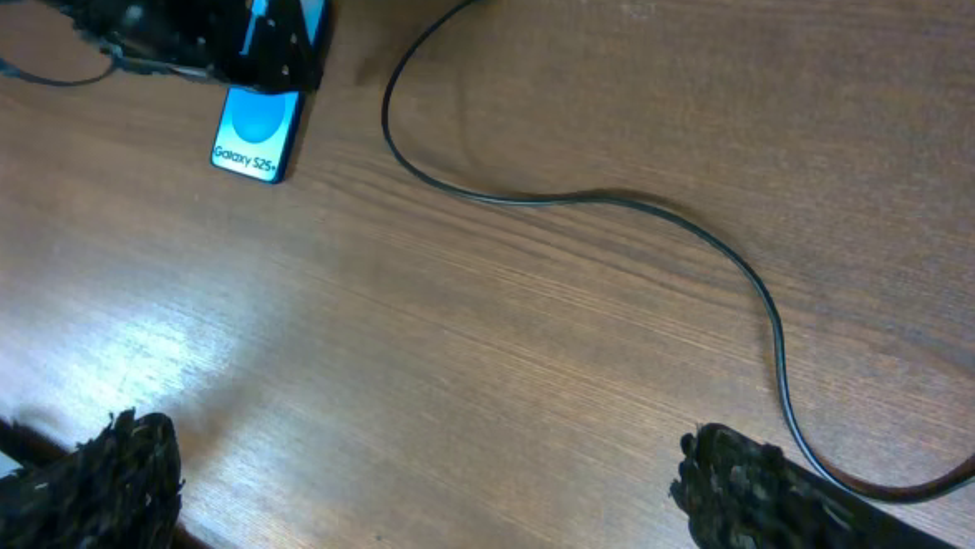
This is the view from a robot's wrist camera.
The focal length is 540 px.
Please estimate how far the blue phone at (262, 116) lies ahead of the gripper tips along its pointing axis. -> 36.9 cm
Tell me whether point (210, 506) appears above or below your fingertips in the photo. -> below
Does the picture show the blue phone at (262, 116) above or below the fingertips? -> above
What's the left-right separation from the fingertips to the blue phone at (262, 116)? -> 14.6 cm left
